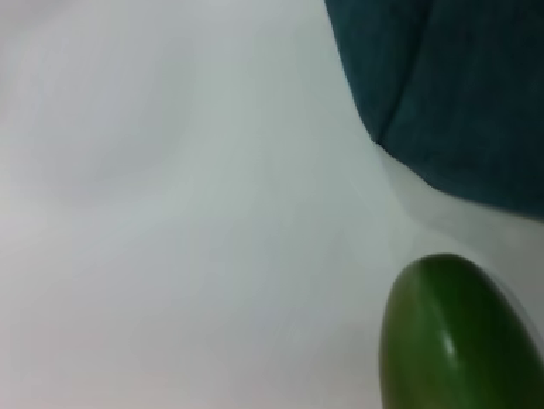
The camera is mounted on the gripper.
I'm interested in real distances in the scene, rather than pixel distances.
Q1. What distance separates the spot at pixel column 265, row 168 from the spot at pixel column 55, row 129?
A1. 71 mm

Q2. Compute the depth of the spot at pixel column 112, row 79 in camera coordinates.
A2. 294 mm

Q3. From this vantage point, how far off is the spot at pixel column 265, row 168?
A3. 277 mm

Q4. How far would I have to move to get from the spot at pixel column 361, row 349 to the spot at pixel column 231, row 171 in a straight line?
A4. 71 mm

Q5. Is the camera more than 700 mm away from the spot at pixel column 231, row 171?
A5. no

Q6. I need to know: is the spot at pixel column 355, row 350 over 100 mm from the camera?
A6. yes

